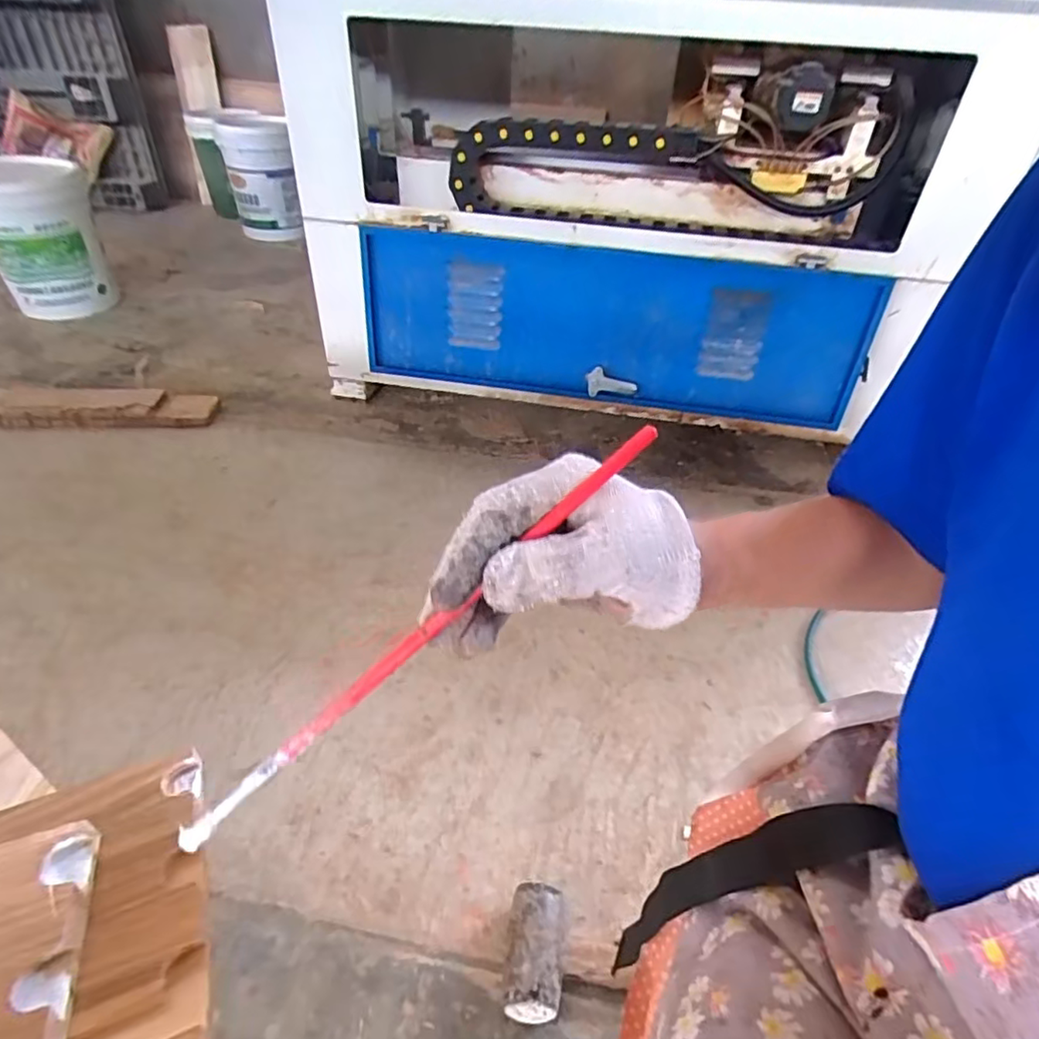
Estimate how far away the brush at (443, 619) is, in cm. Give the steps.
Edges: (179, 850), (653, 428)
Actual span across the view ≈ 26.0 cm
Span in the image = sqrt((653 - 179)^2 + (850 - 428)^2) = 635 px
Focal length ≈ 610 px
Distance from the camera = focal length * actual span / span in the image = 610 * 26.0 / 635 = 25.0 cm
